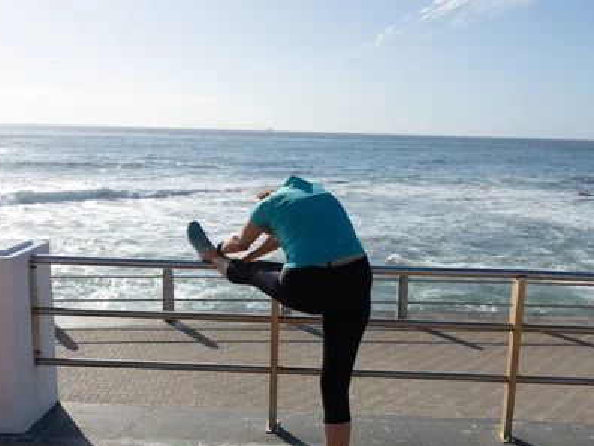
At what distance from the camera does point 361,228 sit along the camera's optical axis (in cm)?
2415

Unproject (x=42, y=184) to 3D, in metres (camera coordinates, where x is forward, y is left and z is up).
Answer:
(39.20, 15.82, 2.35)

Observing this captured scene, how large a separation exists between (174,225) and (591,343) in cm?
1777

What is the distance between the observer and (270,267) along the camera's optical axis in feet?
10.8

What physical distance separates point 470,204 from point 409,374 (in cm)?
3087

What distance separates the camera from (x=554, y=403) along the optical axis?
658 cm

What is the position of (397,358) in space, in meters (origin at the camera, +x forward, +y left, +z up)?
(8.31, -1.35, -1.82)

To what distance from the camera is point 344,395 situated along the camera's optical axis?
3096 mm

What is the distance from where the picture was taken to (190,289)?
1402 centimetres

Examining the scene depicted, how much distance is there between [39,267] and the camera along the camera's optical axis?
3.88m

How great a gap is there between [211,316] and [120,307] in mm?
9099

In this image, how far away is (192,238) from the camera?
11.4ft

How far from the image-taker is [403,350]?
861cm

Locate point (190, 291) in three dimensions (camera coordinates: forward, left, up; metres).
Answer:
(13.92, 2.37, -1.53)

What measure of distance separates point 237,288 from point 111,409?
31.9 feet

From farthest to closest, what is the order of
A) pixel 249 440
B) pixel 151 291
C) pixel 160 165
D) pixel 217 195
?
1. pixel 160 165
2. pixel 217 195
3. pixel 151 291
4. pixel 249 440

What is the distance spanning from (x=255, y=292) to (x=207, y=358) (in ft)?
17.2

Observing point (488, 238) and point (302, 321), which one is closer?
point (302, 321)

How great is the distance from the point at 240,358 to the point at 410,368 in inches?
88.0

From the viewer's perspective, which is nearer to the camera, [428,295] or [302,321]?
[302,321]

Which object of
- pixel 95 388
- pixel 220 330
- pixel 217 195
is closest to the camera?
pixel 95 388

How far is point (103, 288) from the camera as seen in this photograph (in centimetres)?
1411
